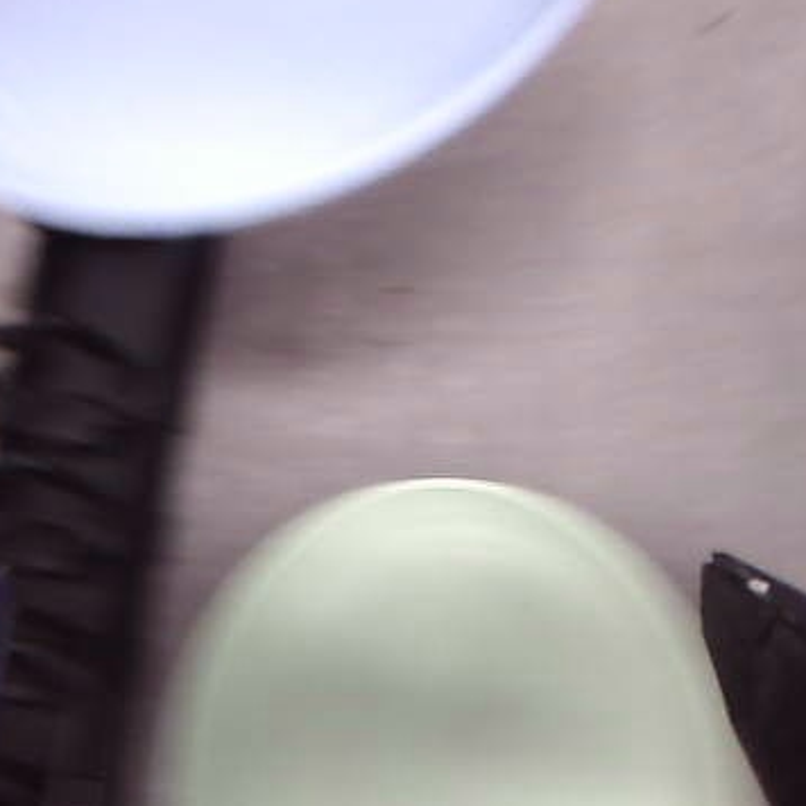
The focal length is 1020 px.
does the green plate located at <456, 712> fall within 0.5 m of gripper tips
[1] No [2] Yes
2
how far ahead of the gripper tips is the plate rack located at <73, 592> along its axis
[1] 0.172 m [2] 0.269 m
2
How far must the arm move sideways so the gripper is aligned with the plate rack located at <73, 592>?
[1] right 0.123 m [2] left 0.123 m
2
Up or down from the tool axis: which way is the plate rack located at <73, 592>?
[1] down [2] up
1
